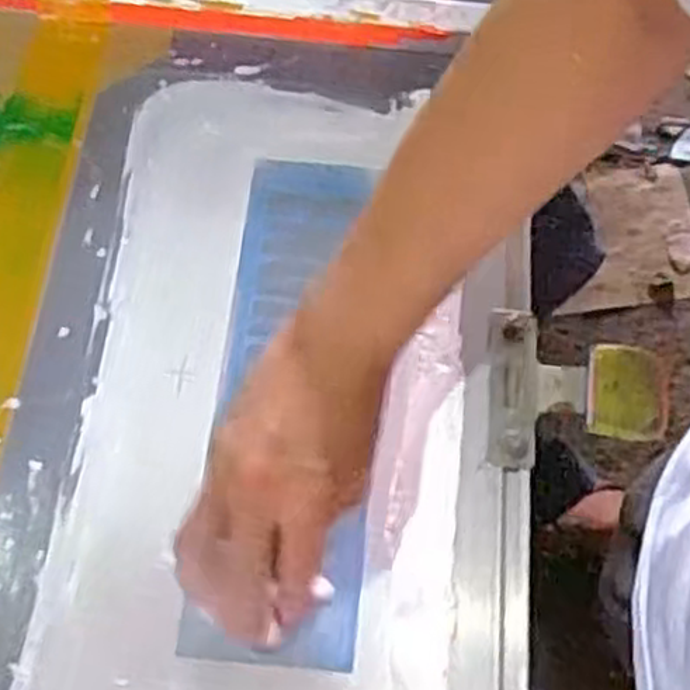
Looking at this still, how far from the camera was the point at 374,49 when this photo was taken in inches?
24.36

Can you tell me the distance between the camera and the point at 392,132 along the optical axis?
60.6 centimetres

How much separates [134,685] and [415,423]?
0.186 metres

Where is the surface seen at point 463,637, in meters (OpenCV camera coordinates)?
(0.057, 0.138, 0.494)

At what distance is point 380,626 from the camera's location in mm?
513

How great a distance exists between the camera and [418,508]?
523mm

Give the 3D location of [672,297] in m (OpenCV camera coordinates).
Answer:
(0.512, -0.076, 1.519)

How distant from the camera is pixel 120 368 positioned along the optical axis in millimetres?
544

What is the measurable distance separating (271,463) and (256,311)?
12.6 cm

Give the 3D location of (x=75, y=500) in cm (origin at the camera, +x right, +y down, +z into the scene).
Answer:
(-14.0, 7.9, 52.9)

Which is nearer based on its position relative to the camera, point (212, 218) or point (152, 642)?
point (152, 642)

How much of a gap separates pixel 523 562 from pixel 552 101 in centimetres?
23.4

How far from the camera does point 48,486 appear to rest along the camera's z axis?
1.742ft

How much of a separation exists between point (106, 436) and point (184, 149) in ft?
0.591

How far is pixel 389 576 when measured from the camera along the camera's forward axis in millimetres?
520

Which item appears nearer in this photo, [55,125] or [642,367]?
[642,367]

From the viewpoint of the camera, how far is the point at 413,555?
51.6cm

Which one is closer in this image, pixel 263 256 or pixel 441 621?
pixel 441 621

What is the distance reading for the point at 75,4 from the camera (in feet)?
1.996

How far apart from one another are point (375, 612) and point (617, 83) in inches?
11.22

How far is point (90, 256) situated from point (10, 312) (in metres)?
0.055
